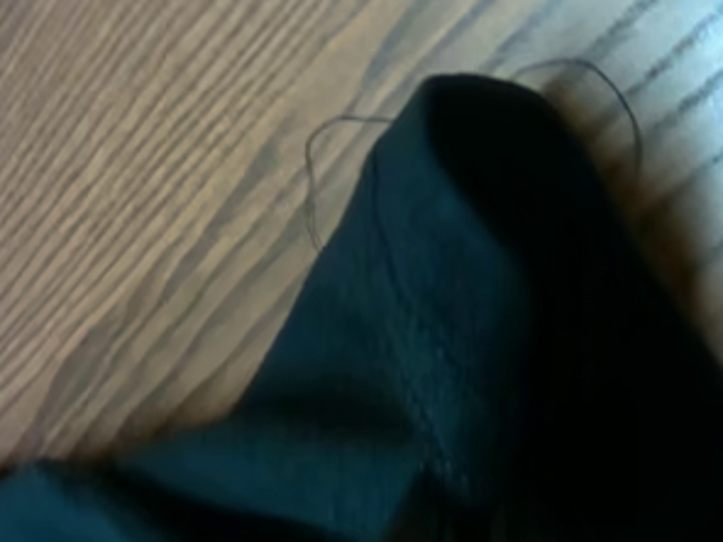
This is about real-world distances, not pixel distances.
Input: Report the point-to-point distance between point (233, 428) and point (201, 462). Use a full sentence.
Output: From point (233, 428) to point (201, 462) it is 0.017 m.
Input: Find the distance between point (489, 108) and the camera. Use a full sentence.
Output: The camera sees point (489, 108) at a depth of 0.142 m.
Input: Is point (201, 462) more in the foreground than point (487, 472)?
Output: no
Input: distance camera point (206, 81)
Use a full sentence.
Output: The estimated depth of point (206, 81) from the camera is 0.196 m.
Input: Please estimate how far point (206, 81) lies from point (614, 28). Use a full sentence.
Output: The estimated distance from point (614, 28) to point (206, 81) is 0.103 m.
